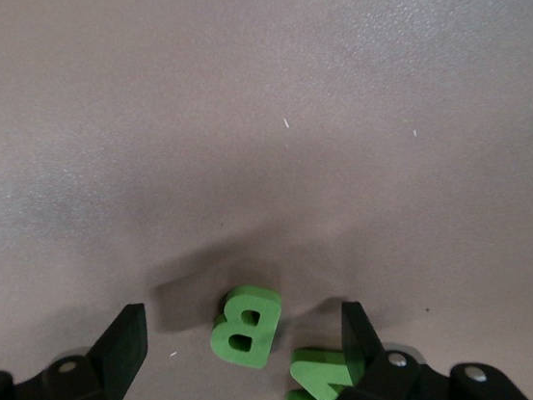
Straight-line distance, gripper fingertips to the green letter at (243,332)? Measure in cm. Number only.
1.1
